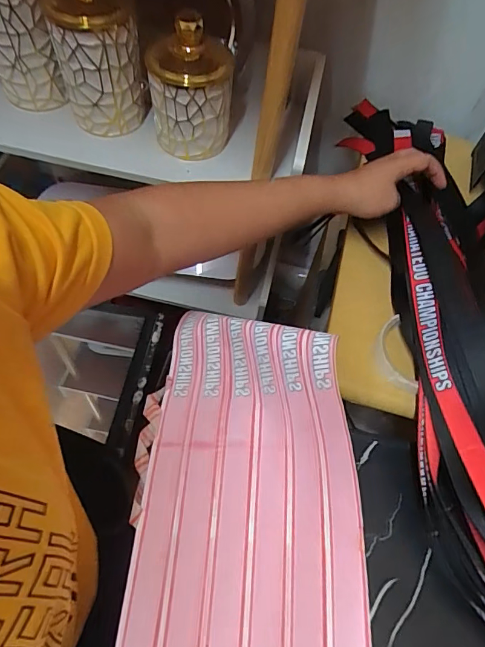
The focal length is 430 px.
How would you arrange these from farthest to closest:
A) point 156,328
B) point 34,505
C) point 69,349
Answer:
point 69,349 → point 156,328 → point 34,505

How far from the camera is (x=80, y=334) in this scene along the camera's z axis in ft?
3.441

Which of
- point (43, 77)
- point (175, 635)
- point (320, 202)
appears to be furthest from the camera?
point (43, 77)

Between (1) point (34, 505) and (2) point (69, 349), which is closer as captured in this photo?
(1) point (34, 505)

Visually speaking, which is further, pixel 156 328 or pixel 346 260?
pixel 156 328

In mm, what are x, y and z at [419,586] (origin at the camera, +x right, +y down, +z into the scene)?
(162, 241, 395)

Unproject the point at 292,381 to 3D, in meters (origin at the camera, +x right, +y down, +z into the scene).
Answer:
(0.049, 0.057, 0.423)

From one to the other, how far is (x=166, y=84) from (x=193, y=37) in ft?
0.214

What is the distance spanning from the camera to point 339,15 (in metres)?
0.701

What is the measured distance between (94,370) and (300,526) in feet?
3.165

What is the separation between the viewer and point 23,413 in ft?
0.900

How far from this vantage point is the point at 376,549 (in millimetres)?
406

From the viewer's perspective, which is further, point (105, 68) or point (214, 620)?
point (105, 68)

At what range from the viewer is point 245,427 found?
1.472ft

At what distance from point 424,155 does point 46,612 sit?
0.532 m

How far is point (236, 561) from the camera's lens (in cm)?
39.6

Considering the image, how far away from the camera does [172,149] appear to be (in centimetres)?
59.0

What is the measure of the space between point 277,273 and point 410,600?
0.779 metres

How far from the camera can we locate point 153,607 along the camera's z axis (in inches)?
14.72

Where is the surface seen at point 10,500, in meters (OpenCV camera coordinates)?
(-0.130, 0.099, 0.241)

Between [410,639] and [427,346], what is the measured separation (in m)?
0.259

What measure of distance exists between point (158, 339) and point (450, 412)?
2.162 ft

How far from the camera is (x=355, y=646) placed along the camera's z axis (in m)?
0.351
